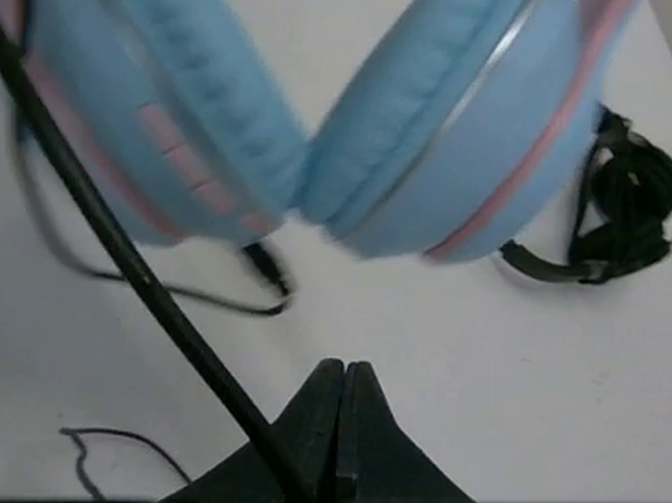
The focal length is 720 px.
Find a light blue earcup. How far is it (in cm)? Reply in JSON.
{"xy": [199, 140], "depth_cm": 15.6}
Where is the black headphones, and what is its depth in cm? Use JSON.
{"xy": [632, 178], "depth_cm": 54.2}
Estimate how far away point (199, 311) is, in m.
0.399
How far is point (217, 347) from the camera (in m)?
0.402
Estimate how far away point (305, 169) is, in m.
0.175
